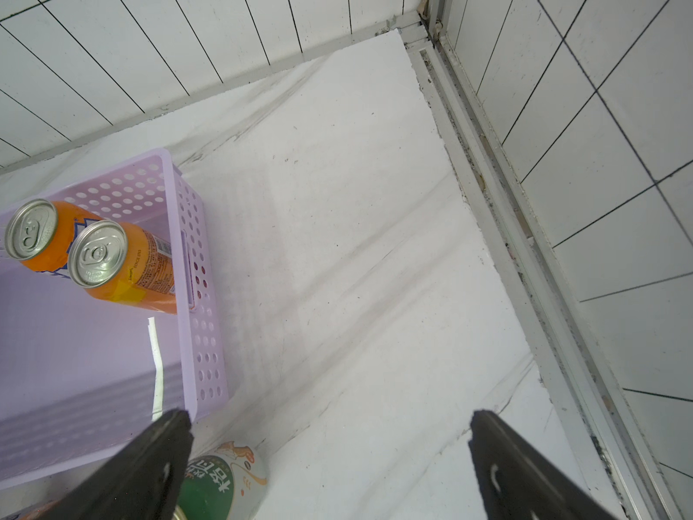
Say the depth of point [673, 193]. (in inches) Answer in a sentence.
From the viewpoint of this photo, point [673, 193] is 8.5 inches away.
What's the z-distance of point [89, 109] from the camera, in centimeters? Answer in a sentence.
The estimated depth of point [89, 109] from the camera is 42.5 centimeters.
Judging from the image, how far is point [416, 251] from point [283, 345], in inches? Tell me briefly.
The Euclidean distance from point [416, 251] to point [283, 345] measures 6.6 inches.
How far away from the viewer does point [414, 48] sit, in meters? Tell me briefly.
The depth of point [414, 48] is 0.402 meters.
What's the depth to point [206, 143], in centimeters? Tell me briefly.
Measured from the camera, point [206, 143] is 38.9 centimeters away.
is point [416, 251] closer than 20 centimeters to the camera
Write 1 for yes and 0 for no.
0
